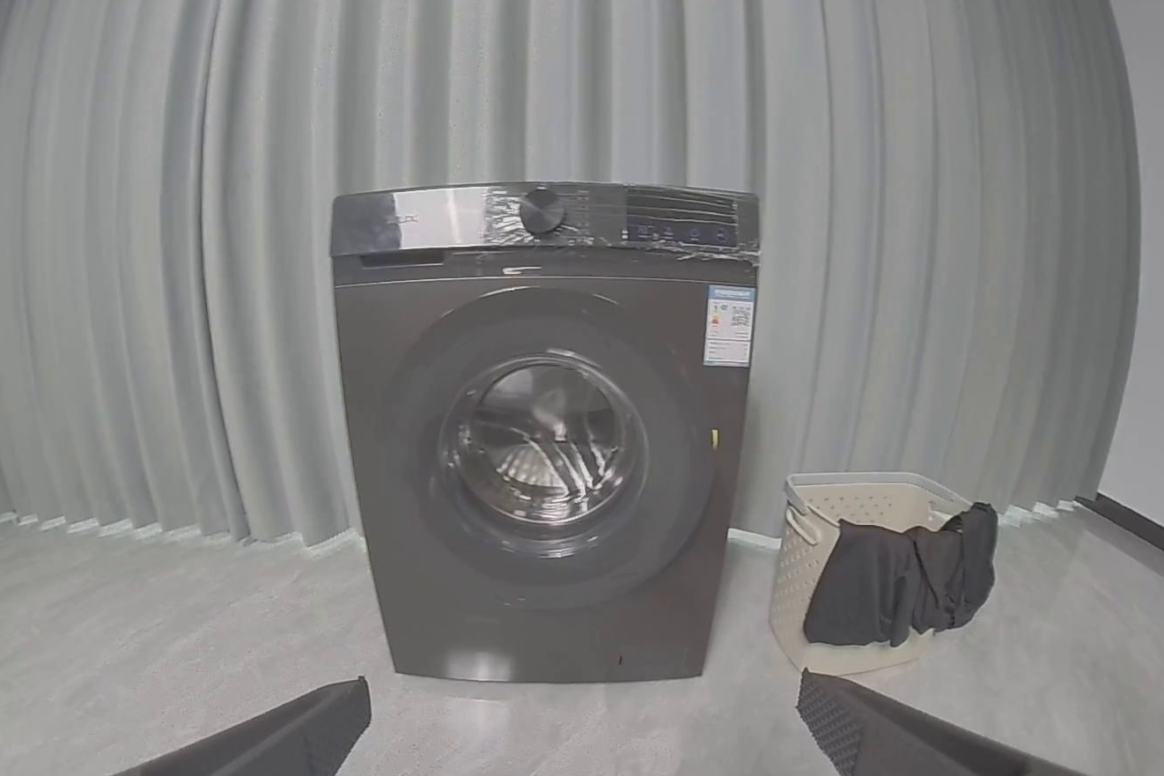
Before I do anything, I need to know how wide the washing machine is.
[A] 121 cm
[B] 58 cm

B

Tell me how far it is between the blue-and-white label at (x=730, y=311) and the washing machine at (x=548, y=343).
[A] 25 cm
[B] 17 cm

A

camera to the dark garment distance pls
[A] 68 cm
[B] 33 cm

A

